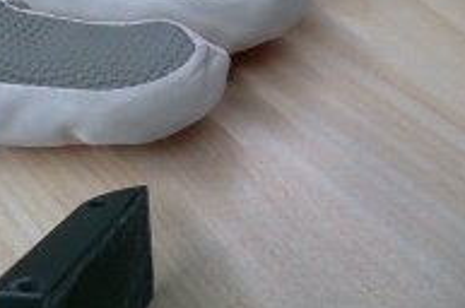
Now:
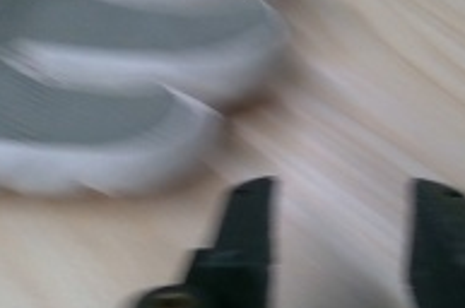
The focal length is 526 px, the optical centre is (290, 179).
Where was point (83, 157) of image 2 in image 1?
[75, 102]
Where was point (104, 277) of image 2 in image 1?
hidden
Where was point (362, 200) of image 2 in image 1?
[396, 169]
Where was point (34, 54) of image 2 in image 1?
out of view
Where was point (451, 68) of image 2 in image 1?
out of view
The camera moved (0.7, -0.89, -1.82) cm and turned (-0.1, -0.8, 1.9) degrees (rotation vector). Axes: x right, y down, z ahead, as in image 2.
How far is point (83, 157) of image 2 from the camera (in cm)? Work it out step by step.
In image 1: (75, 102)
Lens distortion: small
Without the rotation = (75, 102) rotated by (0.1, 0.8, -1.9) degrees = (81, 109)
Parallax in y = 109 − 157 = -48 px
Pixels from centre = 109 − 179 = -70 px
Depth = (focal length × move down − pixels from centre × move ahead) / parallax = (526 × (-0.89) − (-70) × (-1.82)) / (-48) = (-468.14 − 127.4) / (-48) = -595.54 / (-48) = 12.4 cm
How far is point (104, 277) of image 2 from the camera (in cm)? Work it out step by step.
In image 1: hidden, so can't triangulate
Depth ≈ 12.9 cm
